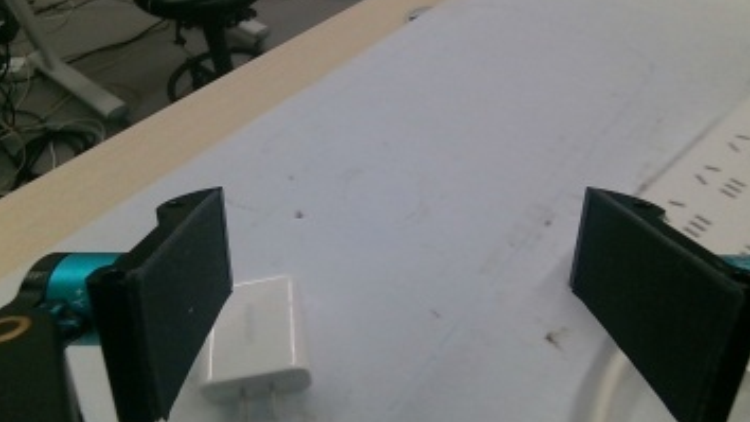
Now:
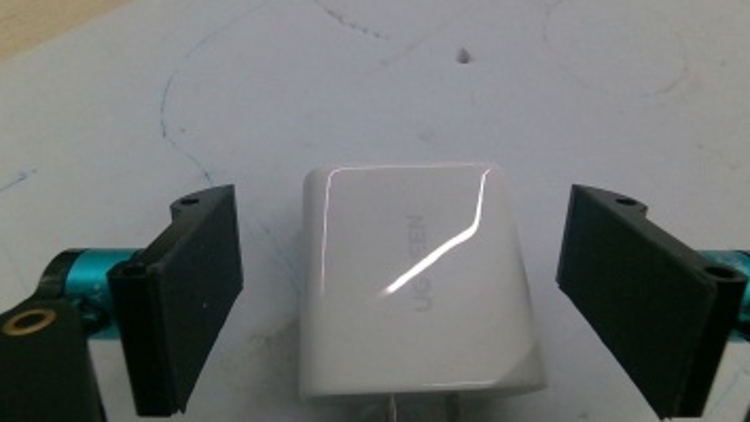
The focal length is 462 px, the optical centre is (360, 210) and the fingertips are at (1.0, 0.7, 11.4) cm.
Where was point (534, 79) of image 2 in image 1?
[338, 221]
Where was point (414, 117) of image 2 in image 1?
[270, 253]
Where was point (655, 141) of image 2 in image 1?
[403, 246]
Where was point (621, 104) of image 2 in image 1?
[385, 228]
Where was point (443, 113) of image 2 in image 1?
[286, 249]
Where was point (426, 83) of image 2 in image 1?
[277, 233]
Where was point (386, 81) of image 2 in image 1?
[255, 236]
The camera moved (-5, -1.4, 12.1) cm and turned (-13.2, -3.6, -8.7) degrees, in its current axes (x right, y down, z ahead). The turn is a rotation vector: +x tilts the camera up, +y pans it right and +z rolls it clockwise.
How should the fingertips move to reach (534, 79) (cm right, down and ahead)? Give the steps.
Same point in image 1: (338, 221)
Lens distortion: small
With the camera's turn undone = (338, 221) rotated by (13.2, 3.6, 8.7) degrees = (374, 112)
Disparity in x = 374 - 534 = -160 px
Pixels from centre = 374 - 360 = 14 px
Depth = (focal length · move right - pixels from centre · move ahead) / disparity = (462 · (-5) - 14 · 12.1) / (-160) = (-2310 - 169.4) / (-160) = -2479.4 / (-160) = 15.5 cm
Right of the camera = (x - centre x) · depth / focal length = (534 - 360) · 15.5 / 462 = 5.8 cm
Down from the camera = (y - centre y) · depth / focal length = (79 - 210) · 15.5 / 462 = -4.4 cm
From the fingertips = (right, down, depth) - fingertips = (5.8, -4.4, 15.5) - (1.0, 0.7, 11.4) = (4.8, -5.1, 4.1) cm
Between the fingers? no
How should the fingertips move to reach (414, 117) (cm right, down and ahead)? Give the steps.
Same point in image 1: (270, 253)
Lens distortion: small
With the camera's turn undone = (270, 253) rotated by (13.2, 3.6, 8.7) degrees = (302, 135)
Disparity in x = 302 - 414 = -112 px
Pixels from centre = 302 - 360 = -58 px
Depth = (focal length · move right - pixels from centre · move ahead) / disparity = (462 · (-5) - (-58) · 12.1) / (-112) = (-2310 - (-701.8)) / (-112) = -1608.2 / (-112) = 14.4 cm
Right of the camera = (x - centre x) · depth / focal length = (414 - 360) · 14.4 / 462 = 1.7 cm
Down from the camera = (y - centre y) · depth / focal length = (117 - 210) · 14.4 / 462 = -2.9 cm
From the fingertips = (right, down, depth) - fingertips = (1.7, -2.9, 14.4) - (1.0, 0.7, 11.4) = (0.7, -3.6, 3.0) cm
Between the fingers? no
